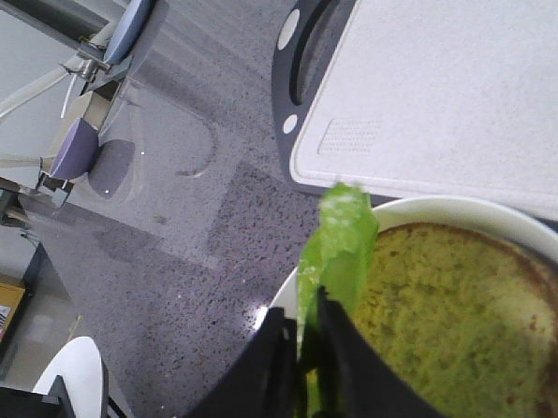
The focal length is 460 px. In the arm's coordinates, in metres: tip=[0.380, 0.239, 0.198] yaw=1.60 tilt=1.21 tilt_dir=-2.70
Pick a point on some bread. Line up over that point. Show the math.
Bread: at (485, 329)
Spot straight below the gripper: (447, 389)
Offset right in the image ≈ 0.017 m
Offset up in the image ≈ 0.014 m
Image right, in the arm's axes = (cos(yaw), sin(yaw)) = (cos(1.60), sin(1.60)) = (-0.029, 1.000)
Image up, in the arm's axes = (-sin(yaw), cos(yaw)) = (-1.000, -0.029)
Move = offset right · image right + offset up · image up = 0.017 · (-0.029, 1.000) + 0.014 · (-1.000, -0.029) = (-0.014, 0.017) m
New position = tip + move = (0.380, 0.239) + (-0.014, 0.017) = (0.366, 0.256) m
Distance to move = √((-0.014)² + 0.017²) = 0.022 m
Lined up to begin with (within 0.02 m)? 0.022 ≥ 0.02, so no
